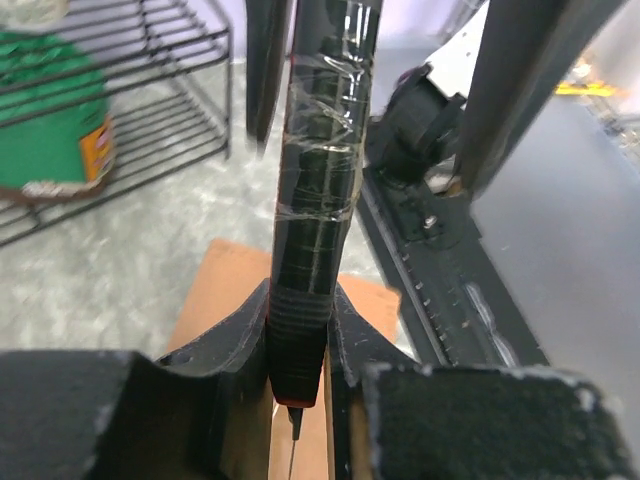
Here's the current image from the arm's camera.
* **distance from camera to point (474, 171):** 106 millimetres
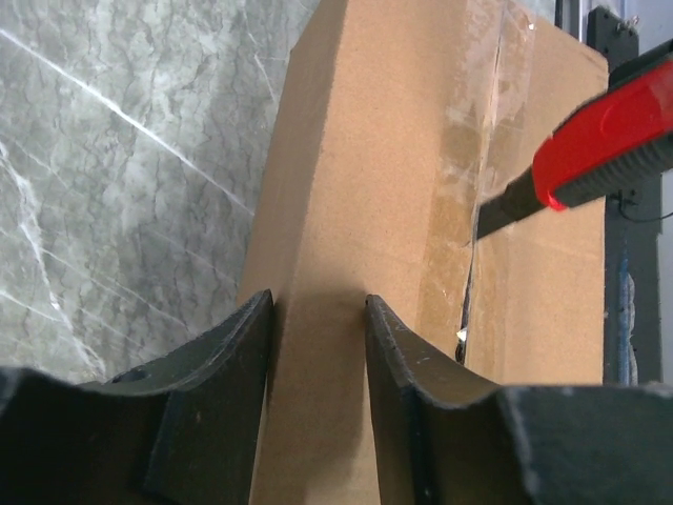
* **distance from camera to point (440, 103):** 176 millimetres
